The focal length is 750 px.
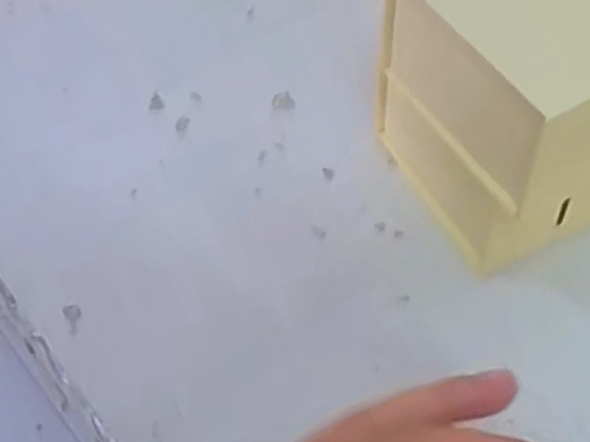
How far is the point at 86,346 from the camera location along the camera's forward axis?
1.124ft

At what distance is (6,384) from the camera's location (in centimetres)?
114.4

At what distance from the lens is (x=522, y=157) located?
26.3 cm

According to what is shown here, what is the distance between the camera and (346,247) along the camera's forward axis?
0.363 m

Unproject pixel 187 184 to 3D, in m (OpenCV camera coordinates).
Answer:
(-0.056, -0.020, 0.394)

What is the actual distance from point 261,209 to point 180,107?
0.088 m

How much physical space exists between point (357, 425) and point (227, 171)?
0.215m

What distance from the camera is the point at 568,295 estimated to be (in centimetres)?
33.5

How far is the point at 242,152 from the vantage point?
401mm

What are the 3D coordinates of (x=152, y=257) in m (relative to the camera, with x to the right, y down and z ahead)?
(-0.068, 0.016, 0.367)

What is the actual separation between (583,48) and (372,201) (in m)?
0.124

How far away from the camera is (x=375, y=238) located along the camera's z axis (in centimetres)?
36.7

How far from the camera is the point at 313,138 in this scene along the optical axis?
40.7cm

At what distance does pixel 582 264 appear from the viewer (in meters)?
0.346

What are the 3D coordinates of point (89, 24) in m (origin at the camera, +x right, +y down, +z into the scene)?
(-0.130, -0.126, 0.472)
